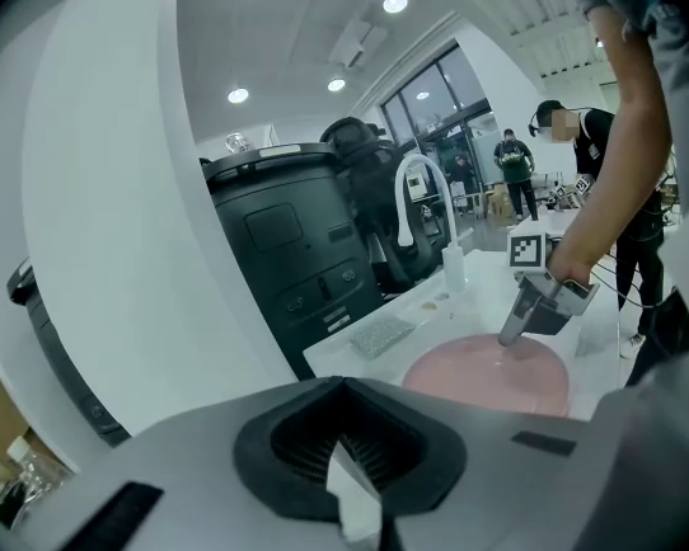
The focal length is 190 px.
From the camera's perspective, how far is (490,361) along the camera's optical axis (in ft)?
0.860

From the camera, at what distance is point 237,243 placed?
1.602ft

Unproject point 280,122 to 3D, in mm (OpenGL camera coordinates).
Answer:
(-1849, 4536, -4658)

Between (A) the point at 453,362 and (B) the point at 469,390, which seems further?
(A) the point at 453,362

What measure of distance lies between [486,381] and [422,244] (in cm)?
68.8

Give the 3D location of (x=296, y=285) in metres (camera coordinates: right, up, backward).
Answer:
(-0.147, -0.029, -0.580)

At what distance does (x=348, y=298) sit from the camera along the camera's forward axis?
687 millimetres

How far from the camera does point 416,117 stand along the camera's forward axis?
4399 mm

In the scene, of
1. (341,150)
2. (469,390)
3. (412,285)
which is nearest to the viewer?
(469,390)

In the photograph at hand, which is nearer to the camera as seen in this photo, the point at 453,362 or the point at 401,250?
the point at 453,362

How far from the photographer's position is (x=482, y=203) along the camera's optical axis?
3508 mm

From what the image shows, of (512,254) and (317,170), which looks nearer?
(512,254)

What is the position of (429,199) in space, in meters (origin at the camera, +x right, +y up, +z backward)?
(1.521, 1.374, -3.202)

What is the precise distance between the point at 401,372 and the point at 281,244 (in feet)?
1.511

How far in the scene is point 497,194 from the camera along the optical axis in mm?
3086

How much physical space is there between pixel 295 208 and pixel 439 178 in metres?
0.410

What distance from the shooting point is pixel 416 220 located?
32.38 inches

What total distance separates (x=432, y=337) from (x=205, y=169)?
669 mm

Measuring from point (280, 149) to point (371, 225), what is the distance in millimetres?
529

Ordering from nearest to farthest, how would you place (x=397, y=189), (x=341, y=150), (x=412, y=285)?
(x=397, y=189) < (x=341, y=150) < (x=412, y=285)

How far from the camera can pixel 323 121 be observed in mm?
5265

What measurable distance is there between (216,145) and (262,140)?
1277mm

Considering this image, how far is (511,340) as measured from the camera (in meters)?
0.250
